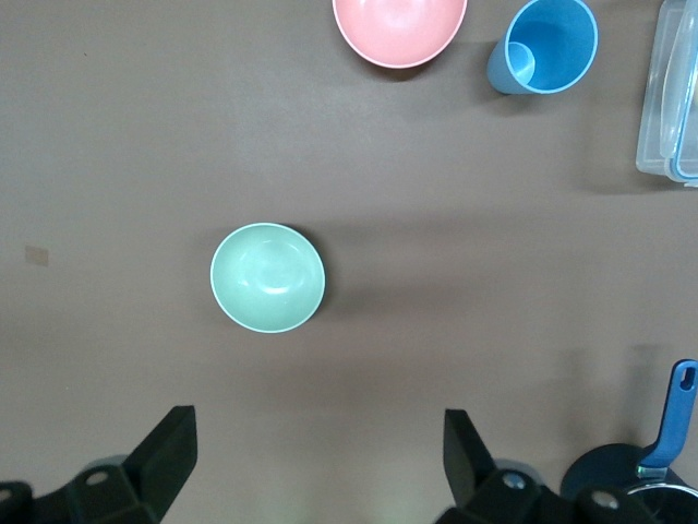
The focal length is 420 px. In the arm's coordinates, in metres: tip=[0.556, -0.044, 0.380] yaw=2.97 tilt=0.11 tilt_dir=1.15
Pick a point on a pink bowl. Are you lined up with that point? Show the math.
Pink bowl: at (396, 33)
Where the gripper would land: (348, 243)
Gap right in the image ≈ 0.058 m
Gap up in the image ≈ 0.241 m
Image right, in the arm's axes = (cos(yaw), sin(yaw)) = (cos(2.97), sin(2.97)) = (-0.985, 0.171)
Image up, in the arm's axes = (-sin(yaw), cos(yaw)) = (-0.171, -0.985)
Move = gap right × image right + gap up × image up = 0.058 × (-0.985, 0.171) + 0.241 × (-0.171, -0.985) = (-0.098, -0.227) m
Target = tip + move = (0.556, -0.044) + (-0.098, -0.227) = (0.458, -0.271) m
Distance to move = √((-0.098)² + (-0.227)²) = 0.247 m
Lined up (within 0.02 m)? 0.247 ≥ 0.02, so no
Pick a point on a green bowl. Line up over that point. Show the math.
Green bowl: at (267, 273)
Where the gripper would land: (348, 243)
Gap right in the image ≈ -0.103 m
Gap up in the image ≈ -0.036 m
Image right, in the arm's axes = (cos(yaw), sin(yaw)) = (cos(2.97), sin(2.97)) = (-0.985, 0.171)
Image up, in the arm's axes = (-sin(yaw), cos(yaw)) = (-0.171, -0.985)
Move = gap right × image right + gap up × image up = -0.103 × (-0.985, 0.171) + (-0.036) × (-0.171, -0.985) = (0.108, 0.018) m
Target = tip + move = (0.556, -0.044) + (0.108, 0.018) = (0.664, -0.026) m
Distance to move = √(0.108² + 0.018²) = 0.109 m
Already lined up (within 0.02 m)? 0.109 ≥ 0.02, so no
